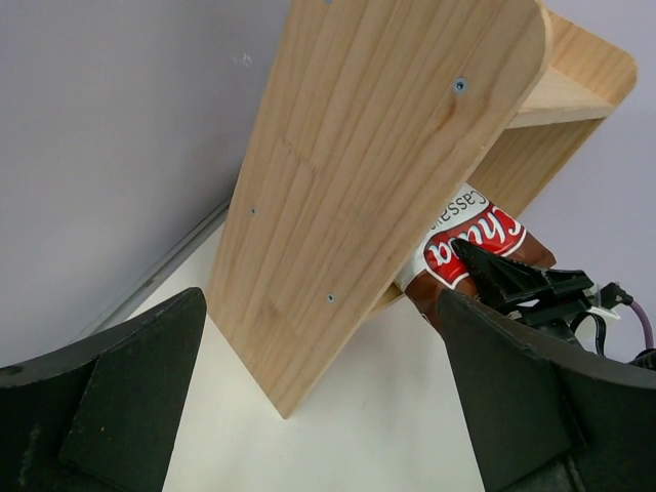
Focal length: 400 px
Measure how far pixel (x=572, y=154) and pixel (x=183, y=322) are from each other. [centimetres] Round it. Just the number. 58
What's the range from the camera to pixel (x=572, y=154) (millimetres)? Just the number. 544
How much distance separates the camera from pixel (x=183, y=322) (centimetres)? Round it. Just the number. 13
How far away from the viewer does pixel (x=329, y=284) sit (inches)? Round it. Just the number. 15
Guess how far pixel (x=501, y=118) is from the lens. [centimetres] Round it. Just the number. 24
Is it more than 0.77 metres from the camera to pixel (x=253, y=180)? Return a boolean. false
